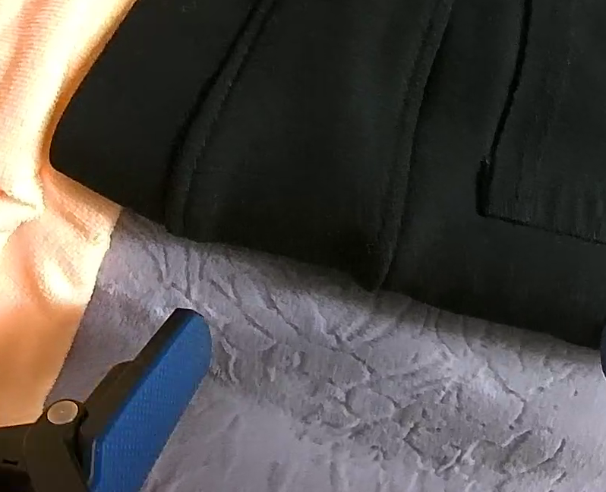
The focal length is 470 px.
If I drew a straight line from the point at (552, 239) to the lilac bedspread at (367, 442), how long would it be in inches?
About 3.3 inches
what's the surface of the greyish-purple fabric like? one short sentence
It has an irregular pattern of embossed, branching crease-like lines.
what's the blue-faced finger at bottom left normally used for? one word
Gripping
Could you tell me how far apart the point at (106, 272) and the point at (256, 50) really are in inches?
About 3.2 inches
For this image, is the lilac bedspread at (367, 442) less than 7 inches away from the camera? Answer yes or no.
Yes
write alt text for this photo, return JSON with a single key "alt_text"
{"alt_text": "Black fabric item with stitched seams lying on a textured greyish-purple cover, with peach cloth on the left and a blue gripper finger at the lower left"}
